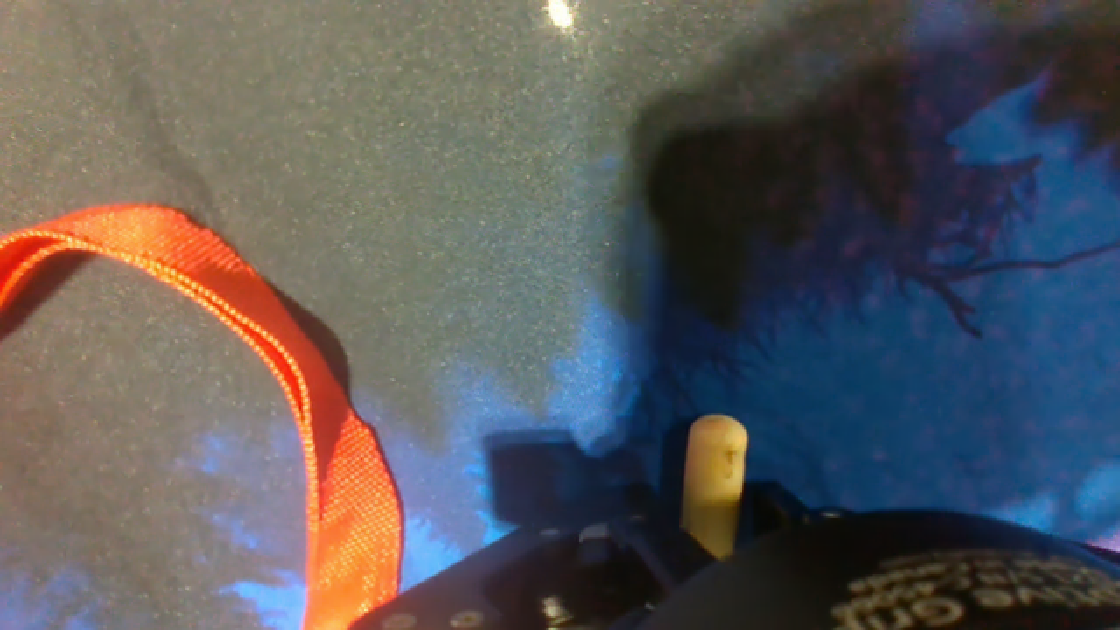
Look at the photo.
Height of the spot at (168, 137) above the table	0.0 cm
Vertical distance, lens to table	19.0 cm
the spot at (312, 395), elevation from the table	2.1 cm
